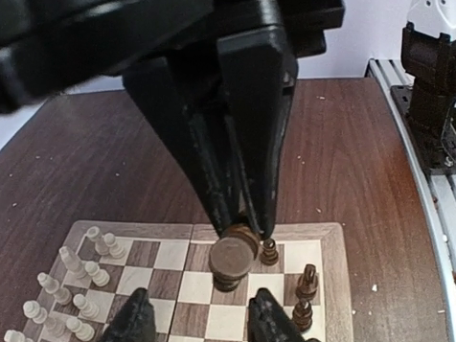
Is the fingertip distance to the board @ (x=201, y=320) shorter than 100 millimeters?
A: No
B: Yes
A
